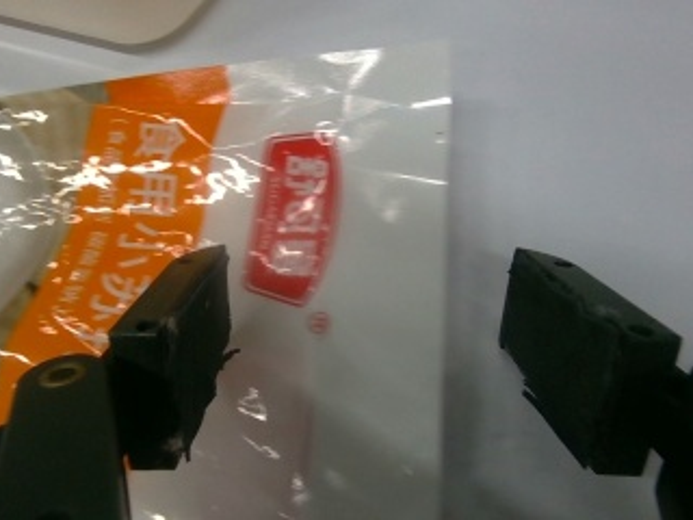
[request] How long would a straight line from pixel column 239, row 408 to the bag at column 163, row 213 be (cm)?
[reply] Just about 5.3 cm.
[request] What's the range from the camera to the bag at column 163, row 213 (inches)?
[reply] It's 4.6 in away.
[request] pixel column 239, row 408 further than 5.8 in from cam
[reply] No
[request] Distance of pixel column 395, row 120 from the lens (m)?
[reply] Roughly 0.118 m from the viewpoint.
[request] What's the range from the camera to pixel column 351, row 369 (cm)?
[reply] It's 9.9 cm away.
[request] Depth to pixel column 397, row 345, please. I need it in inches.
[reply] I'd estimate 4.0 in.
